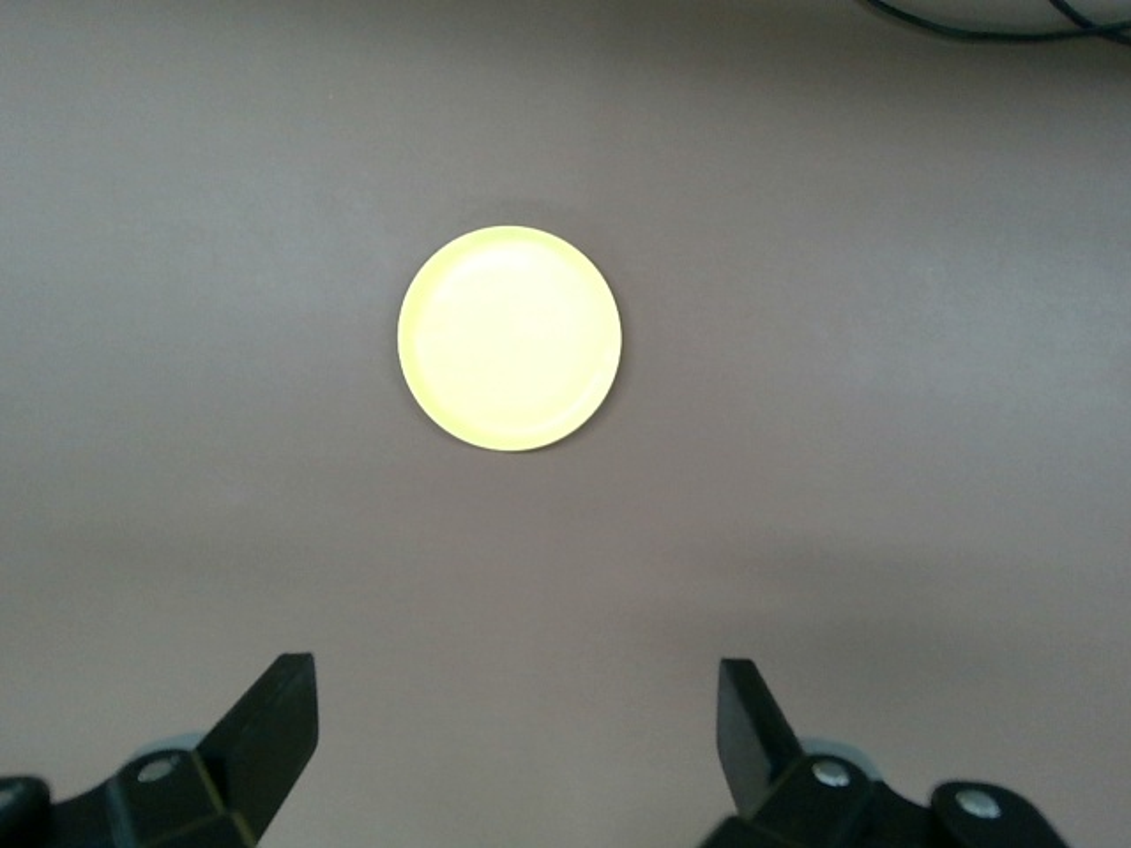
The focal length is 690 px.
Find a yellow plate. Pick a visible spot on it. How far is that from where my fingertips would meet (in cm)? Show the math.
Where the fingertips would meet: pixel (524, 675), depth ≈ 16.4 cm
Yellow plate: pixel (508, 331), depth ≈ 58.0 cm
Forward = object depth - fingertip depth = 58.0 - 16.4 = 41.6 cm
Right of the fingertips ≈ -4.2 cm
Down from the fingertips ≈ -14.1 cm
Total distance = √(forward² + right² + down²) = √(41.6² + (-4.2)² + (-14.1)²) = 44.1 cm
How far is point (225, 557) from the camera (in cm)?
60.5
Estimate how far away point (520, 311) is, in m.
0.578
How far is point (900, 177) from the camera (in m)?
0.568
